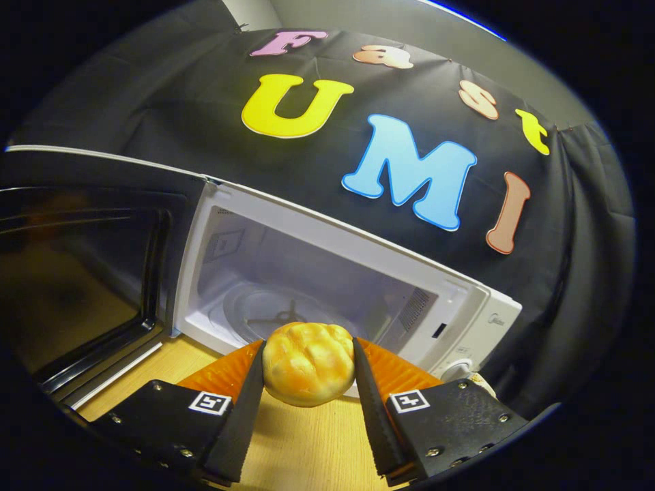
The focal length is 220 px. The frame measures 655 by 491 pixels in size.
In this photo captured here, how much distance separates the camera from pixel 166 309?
201 millimetres

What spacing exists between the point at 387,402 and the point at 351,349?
0.06 m

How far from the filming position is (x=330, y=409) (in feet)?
0.70

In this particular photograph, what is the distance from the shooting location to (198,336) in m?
0.23

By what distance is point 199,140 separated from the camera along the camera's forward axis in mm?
503

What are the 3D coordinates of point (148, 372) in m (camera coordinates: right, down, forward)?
(-0.202, 0.165, 0.150)

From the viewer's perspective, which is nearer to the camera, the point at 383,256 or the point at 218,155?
the point at 383,256

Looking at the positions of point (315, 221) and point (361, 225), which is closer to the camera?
point (315, 221)

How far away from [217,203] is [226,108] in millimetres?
567

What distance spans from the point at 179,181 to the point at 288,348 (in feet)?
0.57

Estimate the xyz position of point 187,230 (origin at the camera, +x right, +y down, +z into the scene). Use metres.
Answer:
(-0.138, -0.019, 0.190)

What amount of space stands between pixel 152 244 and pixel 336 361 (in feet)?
0.64

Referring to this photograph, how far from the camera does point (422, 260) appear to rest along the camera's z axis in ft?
0.59

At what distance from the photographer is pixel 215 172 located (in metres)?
0.52

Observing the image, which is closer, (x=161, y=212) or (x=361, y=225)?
(x=161, y=212)

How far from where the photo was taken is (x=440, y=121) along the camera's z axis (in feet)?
1.59

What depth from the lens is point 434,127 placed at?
0.49 metres
